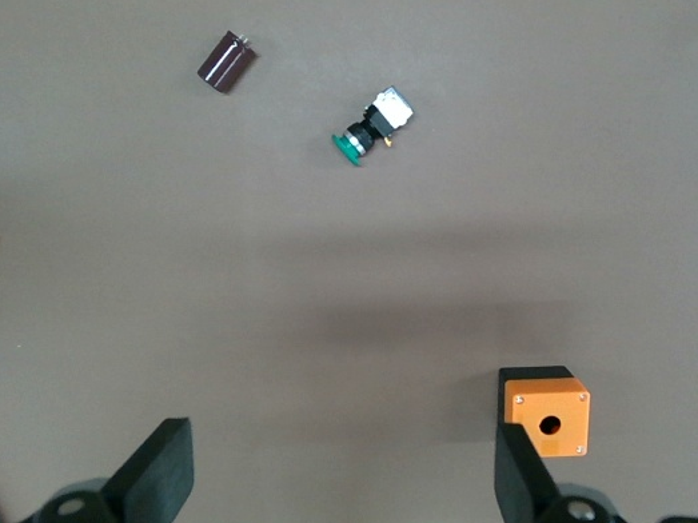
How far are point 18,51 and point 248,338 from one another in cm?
36.4

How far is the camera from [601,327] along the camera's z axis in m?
0.546

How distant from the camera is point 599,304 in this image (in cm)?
54.1

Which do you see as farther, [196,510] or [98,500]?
[196,510]

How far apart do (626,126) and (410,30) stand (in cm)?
23.7

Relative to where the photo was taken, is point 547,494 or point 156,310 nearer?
point 547,494

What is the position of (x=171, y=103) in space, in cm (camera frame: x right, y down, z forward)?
(-17.5, -15.7, 51.8)

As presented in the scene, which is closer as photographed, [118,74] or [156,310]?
[118,74]

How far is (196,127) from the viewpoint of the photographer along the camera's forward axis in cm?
52.2

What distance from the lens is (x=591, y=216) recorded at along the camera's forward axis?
1.704 ft

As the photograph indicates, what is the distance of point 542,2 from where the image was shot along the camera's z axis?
1.559 feet

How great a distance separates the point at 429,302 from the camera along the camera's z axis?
0.550m

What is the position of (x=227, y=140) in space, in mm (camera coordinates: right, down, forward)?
(-121, -122, 523)

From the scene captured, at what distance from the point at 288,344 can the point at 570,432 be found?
306 millimetres

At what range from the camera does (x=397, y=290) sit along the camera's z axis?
549 mm

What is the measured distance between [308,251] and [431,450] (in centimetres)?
26.8

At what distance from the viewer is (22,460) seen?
24.37 inches

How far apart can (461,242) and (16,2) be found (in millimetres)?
492

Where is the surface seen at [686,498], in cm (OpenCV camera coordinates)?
(39.8, 28.0, 58.8)

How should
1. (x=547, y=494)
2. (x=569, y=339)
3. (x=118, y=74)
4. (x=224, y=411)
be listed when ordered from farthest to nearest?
(x=224, y=411) > (x=569, y=339) > (x=118, y=74) > (x=547, y=494)

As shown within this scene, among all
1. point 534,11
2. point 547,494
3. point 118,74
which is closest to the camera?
point 547,494

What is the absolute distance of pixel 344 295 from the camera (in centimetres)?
55.4

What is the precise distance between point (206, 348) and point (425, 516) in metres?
0.322
